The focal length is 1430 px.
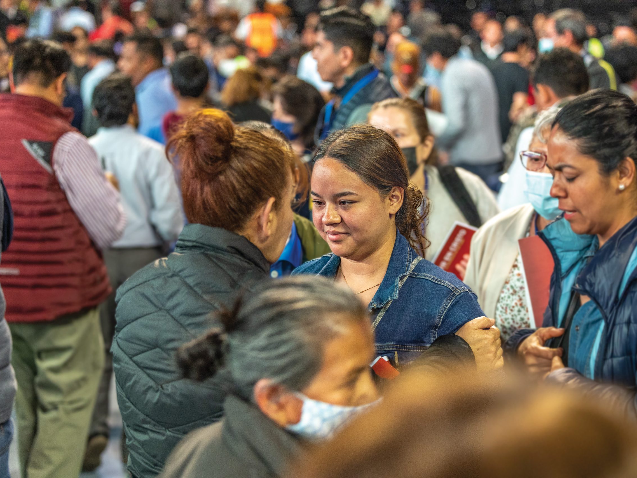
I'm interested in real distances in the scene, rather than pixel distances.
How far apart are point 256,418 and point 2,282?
13.5 ft

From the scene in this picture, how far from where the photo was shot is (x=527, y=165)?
206 inches

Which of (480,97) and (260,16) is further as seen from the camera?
(260,16)

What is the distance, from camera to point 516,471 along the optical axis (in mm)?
1398

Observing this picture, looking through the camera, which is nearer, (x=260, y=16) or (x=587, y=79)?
(x=587, y=79)

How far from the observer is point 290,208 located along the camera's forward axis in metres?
4.03

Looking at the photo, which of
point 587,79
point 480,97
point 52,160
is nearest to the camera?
point 52,160

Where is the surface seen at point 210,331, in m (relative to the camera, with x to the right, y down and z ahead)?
(-0.20, 0.17, 2.65)

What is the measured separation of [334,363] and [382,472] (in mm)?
778

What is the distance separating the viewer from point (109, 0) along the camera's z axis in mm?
23120

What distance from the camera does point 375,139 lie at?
406 cm

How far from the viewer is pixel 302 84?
29.0ft

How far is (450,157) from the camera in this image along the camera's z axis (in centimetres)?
1273

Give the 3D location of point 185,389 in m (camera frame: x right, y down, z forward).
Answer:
(-0.30, 0.34, 3.25)

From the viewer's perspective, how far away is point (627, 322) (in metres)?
3.50

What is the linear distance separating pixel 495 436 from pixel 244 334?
0.95 metres

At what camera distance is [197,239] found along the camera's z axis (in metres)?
3.57

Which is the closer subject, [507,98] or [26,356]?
[26,356]

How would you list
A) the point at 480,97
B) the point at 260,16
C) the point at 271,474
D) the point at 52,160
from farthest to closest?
the point at 260,16 → the point at 480,97 → the point at 52,160 → the point at 271,474

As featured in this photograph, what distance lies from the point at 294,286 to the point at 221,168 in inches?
52.7

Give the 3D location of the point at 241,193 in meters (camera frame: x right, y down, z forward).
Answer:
(-0.20, -0.12, 3.66)

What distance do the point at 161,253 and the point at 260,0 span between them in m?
14.2

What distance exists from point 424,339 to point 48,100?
3313 millimetres
